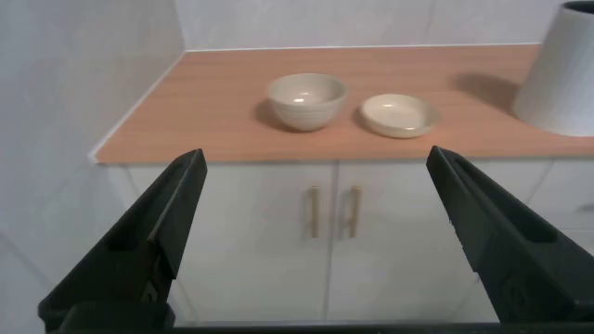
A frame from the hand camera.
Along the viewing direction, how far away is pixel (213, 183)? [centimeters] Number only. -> 52.6
